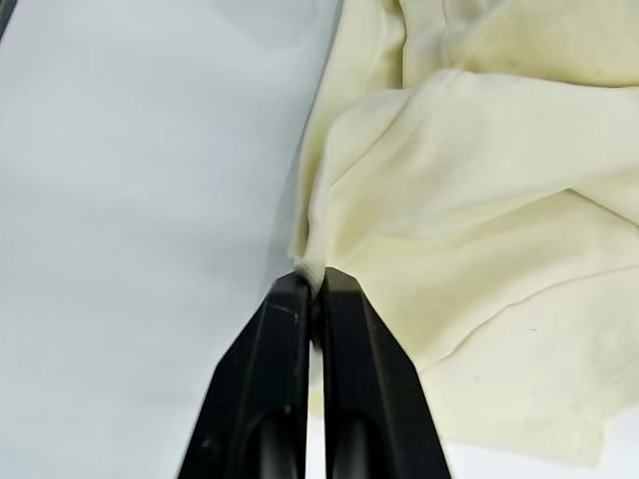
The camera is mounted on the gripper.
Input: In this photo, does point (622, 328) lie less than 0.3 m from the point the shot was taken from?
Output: Yep.
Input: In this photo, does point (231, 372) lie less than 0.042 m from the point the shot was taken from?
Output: Nope.
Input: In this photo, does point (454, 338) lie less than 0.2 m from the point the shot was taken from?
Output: Yep.
